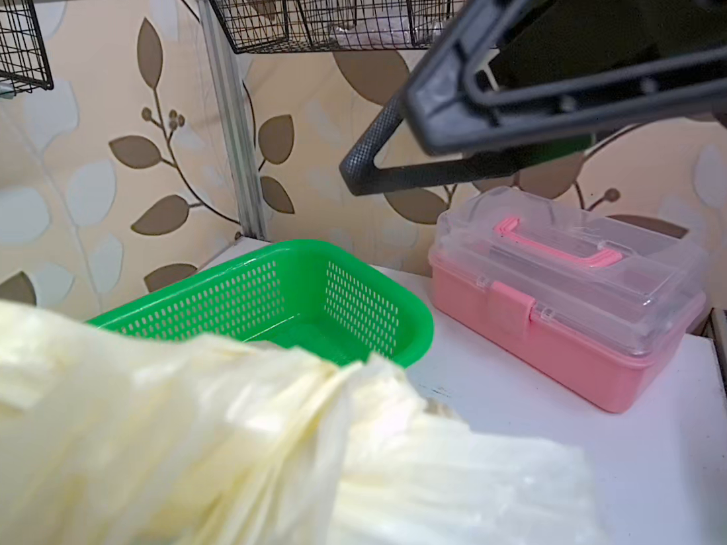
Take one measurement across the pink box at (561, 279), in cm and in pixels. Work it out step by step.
Actual size: about 17.4 cm
Edge pixels: (516, 354), (600, 215)
Size in the image = sqrt((600 - 516)^2 + (354 - 215)^2) = 162 px
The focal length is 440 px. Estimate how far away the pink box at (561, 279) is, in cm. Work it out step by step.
Depth = focal length * actual size / size in the image = 440 * 17.4 / 162 = 47.3 cm
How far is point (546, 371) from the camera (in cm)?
47.6
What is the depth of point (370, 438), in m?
0.092
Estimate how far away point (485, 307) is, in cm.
51.1
